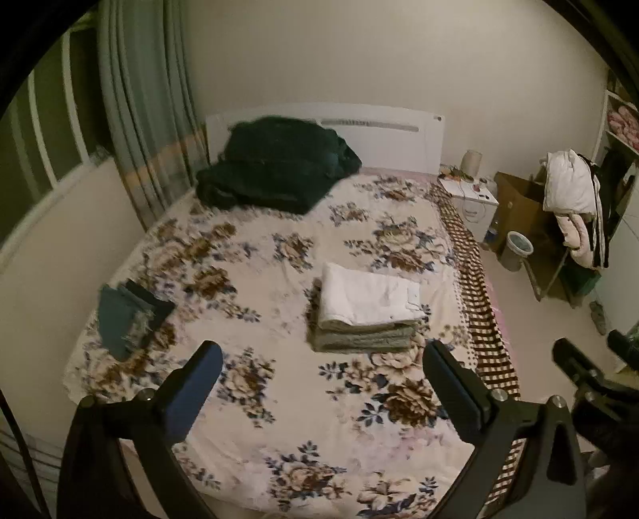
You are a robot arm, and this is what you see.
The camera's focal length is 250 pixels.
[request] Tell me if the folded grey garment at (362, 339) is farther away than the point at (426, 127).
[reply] no
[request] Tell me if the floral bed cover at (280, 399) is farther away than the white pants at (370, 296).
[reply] no
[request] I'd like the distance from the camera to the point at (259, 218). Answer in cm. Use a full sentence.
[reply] The point at (259, 218) lies at roughly 109.2 cm from the camera.
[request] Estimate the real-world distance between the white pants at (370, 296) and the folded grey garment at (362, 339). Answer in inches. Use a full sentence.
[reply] From the white pants at (370, 296) to the folded grey garment at (362, 339) it is 4.7 in.
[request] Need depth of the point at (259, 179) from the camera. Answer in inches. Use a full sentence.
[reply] The distance from the camera to the point at (259, 179) is 44.0 in.
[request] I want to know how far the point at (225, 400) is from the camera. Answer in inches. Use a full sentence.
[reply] Looking through the camera, the point at (225, 400) is about 21.3 in away.
